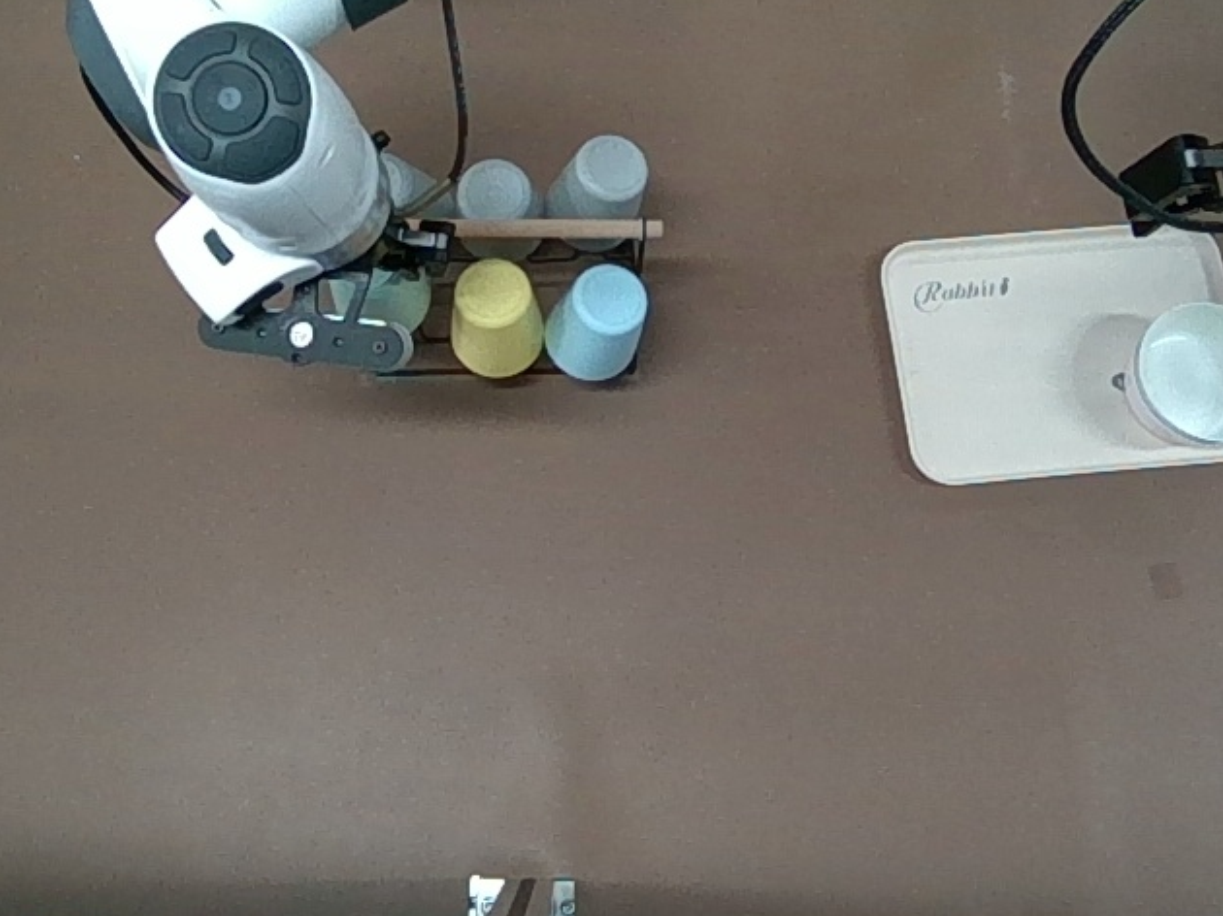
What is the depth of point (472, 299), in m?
0.952
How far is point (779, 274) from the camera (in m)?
1.139
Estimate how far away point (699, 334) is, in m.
1.118
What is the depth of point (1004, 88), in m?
1.192
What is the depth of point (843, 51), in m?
1.209
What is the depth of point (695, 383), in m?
1.105
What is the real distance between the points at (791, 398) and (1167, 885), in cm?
47.1
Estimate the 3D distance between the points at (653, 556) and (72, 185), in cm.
62.4
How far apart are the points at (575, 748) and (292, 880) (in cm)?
23.9
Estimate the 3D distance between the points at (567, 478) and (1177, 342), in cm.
53.6
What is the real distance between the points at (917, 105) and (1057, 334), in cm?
25.0
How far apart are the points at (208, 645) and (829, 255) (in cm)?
63.2
